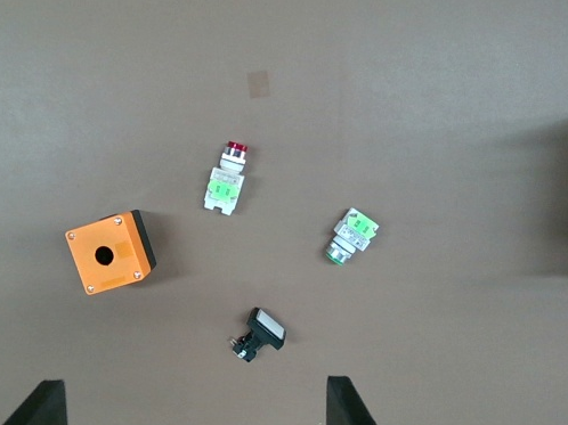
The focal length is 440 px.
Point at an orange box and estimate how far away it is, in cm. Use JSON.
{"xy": [111, 250], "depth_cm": 49.7}
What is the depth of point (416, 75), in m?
0.497
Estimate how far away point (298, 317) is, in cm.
54.9
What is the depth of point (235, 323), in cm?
55.7
